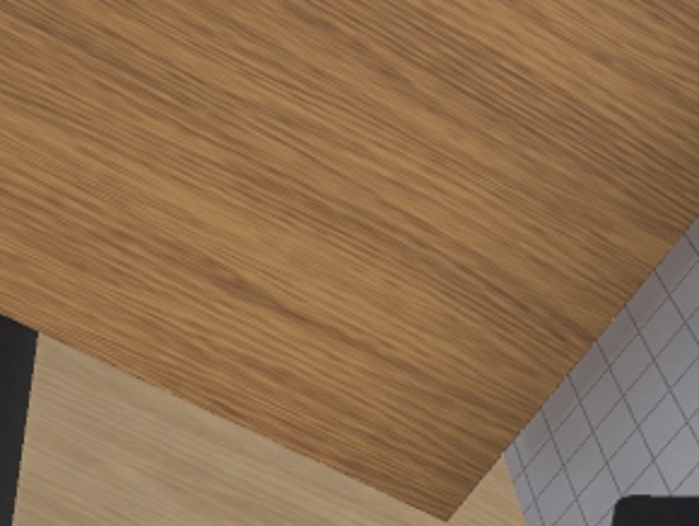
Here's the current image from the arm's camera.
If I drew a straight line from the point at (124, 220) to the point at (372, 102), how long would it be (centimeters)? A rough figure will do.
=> 9 centimeters
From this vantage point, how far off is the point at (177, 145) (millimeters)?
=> It's 453 millimeters away.
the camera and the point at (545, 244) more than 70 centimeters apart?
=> No
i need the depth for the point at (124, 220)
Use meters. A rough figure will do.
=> That's 0.46 meters.
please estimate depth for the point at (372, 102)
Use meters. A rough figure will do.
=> I'd say 0.45 meters.
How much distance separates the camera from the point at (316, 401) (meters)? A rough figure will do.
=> Close to 0.51 meters.
